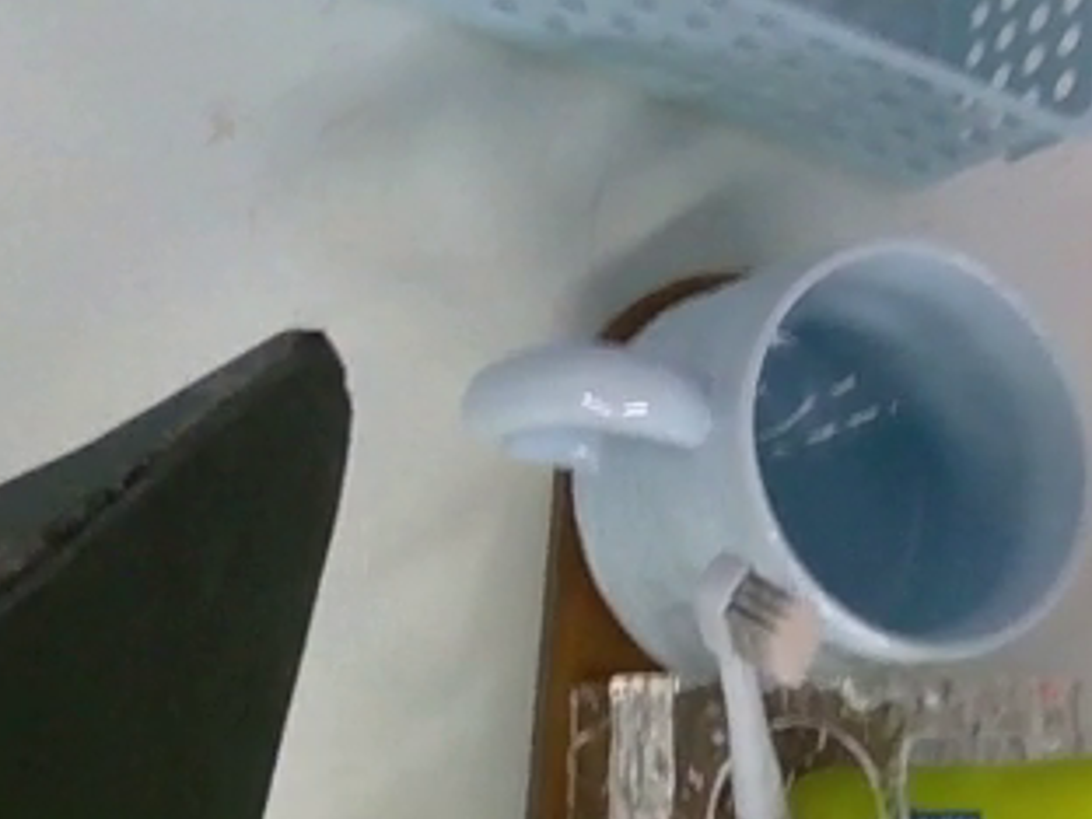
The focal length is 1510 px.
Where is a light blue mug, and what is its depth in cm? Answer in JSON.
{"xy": [827, 428], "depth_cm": 40.4}
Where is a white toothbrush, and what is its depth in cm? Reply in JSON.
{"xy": [754, 621], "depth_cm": 31.6}
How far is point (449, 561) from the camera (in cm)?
38.4
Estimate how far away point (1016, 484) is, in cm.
35.8
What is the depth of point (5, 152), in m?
0.364
